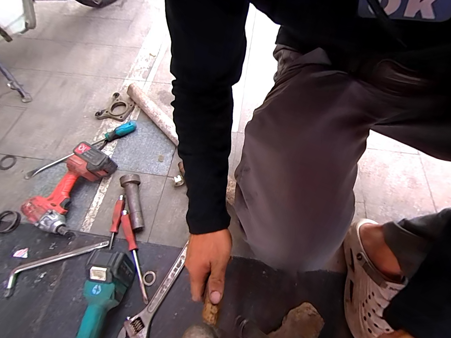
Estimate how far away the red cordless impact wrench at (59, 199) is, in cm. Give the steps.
Edges: (98, 149), (39, 229)
Physical span parallel to the image plane ~ 28.3 cm
Span in the image = sqrt((98 - 39)**2 + (229 - 149)**2) = 99 px
Focal length ~ 210 px
Distance = focal length * physical span / span in the image = 210 * 28.3 / 99 = 60.0 cm
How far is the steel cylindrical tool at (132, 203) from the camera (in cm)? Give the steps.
Edges: (129, 173), (137, 232)
Physical span parallel to the image plane ~ 16.7 cm
Span in the image = sqrt((137 - 129)**2 + (232 - 173)**2) = 60 px
Distance = focal length * physical span / span in the image = 210 * 16.7 / 60 = 58.5 cm
